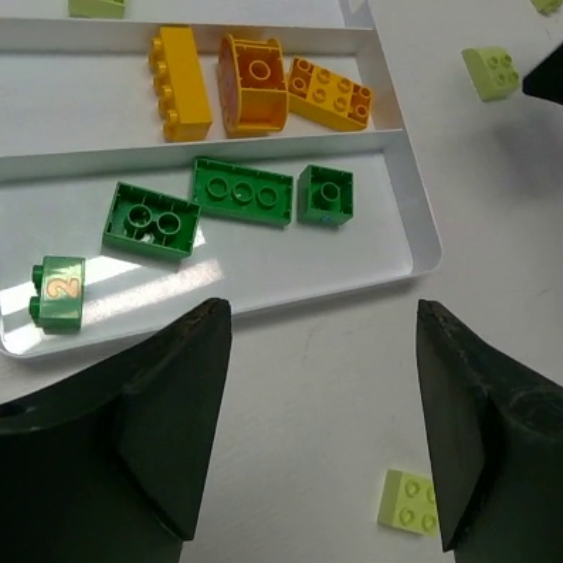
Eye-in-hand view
[request] my fingertips and the white tray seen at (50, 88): how far apart in inches?
[reply] 10.5 inches
[request] Would lining up on the pale yellow-green lego seen at (410, 502) mean heading right?
[reply] Yes
[request] Please report the distance between the lens and the pale yellow-green lego seen at (410, 502). Give it in inches.
[reply] 13.2 inches
